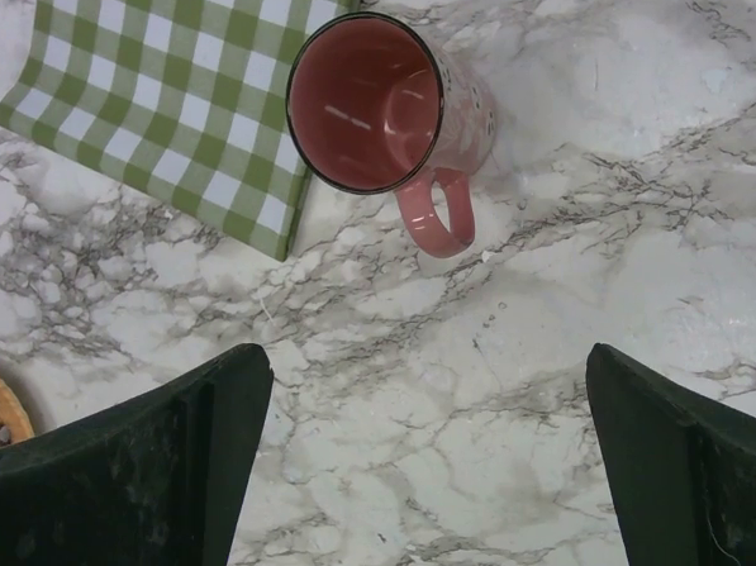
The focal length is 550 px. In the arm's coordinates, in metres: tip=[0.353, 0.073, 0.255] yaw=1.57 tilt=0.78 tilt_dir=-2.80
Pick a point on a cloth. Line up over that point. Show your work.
Cloth: pixel (148, 91)
Where the gripper would land: (551, 262)
Error right in the image: about -0.328 m
Error up in the image: about 0.135 m
Image right, in the arm's axes = (cos(yaw), sin(yaw)) = (cos(1.57), sin(1.57)) = (0.001, 1.000)
Image up, in the arm's axes = (-sin(yaw), cos(yaw)) = (-1.000, 0.001)
Move = error right * image right + error up * image up = -0.328 * (0.001, 1.000) + 0.135 * (-1.000, 0.001) = (-0.135, -0.328) m
Goal = tip + move = (0.353, 0.073) + (-0.135, -0.328) = (0.218, -0.255) m
Distance to move = sqrt((-0.135)^2 + (-0.328)^2) = 0.355 m
Already lined up (within 0.02 m)? 0.355 >= 0.02, so no
